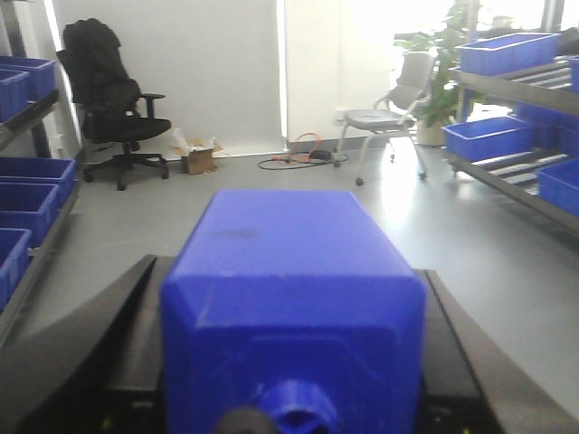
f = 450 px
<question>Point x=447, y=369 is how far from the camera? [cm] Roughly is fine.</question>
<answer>8cm, roughly.</answer>
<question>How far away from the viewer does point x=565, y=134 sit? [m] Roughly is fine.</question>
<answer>Roughly 2.58m from the viewpoint.</answer>
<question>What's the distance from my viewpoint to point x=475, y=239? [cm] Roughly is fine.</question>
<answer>229cm.</answer>
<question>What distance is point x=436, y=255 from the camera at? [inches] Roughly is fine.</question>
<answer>That's 85in.</answer>
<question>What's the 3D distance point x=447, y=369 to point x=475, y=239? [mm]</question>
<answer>My estimate is 2431mm.</answer>
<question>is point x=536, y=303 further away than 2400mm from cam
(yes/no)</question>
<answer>no</answer>
